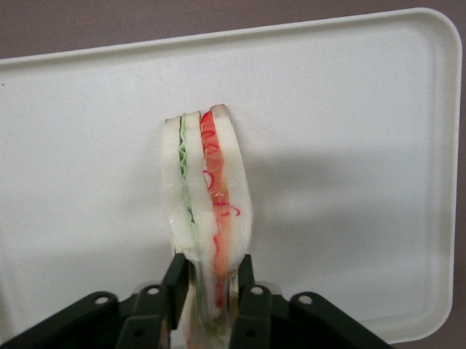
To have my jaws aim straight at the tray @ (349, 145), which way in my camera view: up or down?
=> Up.
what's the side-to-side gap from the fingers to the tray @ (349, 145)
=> Right: 10.1 cm.
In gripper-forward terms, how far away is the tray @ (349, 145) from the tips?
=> 6.6 cm.
